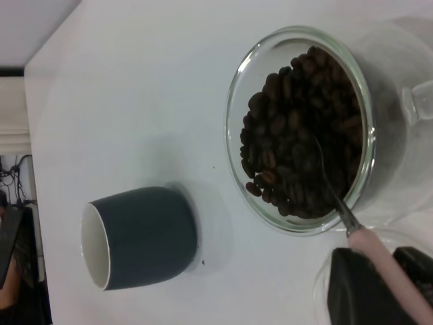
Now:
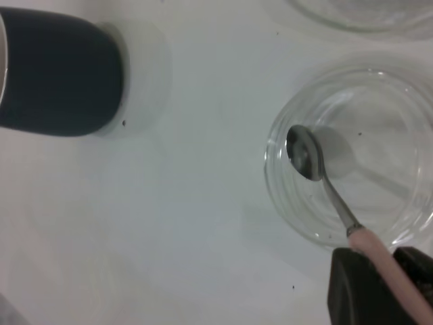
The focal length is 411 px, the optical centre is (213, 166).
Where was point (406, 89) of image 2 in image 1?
[417, 247]
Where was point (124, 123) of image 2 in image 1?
[203, 262]
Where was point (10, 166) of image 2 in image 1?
[121, 294]
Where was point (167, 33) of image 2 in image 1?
[222, 190]
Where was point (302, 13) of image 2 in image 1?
hidden
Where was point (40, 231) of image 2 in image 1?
out of view
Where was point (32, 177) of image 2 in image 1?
[139, 305]
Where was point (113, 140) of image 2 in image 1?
[197, 276]
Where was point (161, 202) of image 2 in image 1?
out of view
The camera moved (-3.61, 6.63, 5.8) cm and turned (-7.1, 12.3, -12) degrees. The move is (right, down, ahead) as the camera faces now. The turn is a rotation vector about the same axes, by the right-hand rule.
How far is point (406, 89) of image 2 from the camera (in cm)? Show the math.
In image 1: (417, 247)
Lens distortion: small
Without the rotation = (417, 247) rotated by (7.1, -12.3, 12) degrees = (300, 219)
Shift in y = 219 - 89 = 130 px
Pixels from centre = 219 - 166 = 53 px
Depth = (focal length * move down - pixels from centre * move ahead) / shift = (411 * 6.63 - 53 * 5.8) / 130 = (2724.93 - 307.4) / 130 = 2417.53 / 130 = 18.6 cm
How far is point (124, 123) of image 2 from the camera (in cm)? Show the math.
In image 1: (203, 262)
Lens distortion: small
Without the rotation = (203, 262) rotated by (7.1, -12.3, 12) degrees = (100, 198)
Shift in y = 198 - 123 = 75 px
Pixels from centre = 198 - 166 = 32 px
Depth = (focal length * move down - pixels from centre * move ahead) / shift = (411 * 6.63 - 32 * 5.8) / 75 = (2724.93 - 185.6) / 75 = 2539.33 / 75 = 33.9 cm
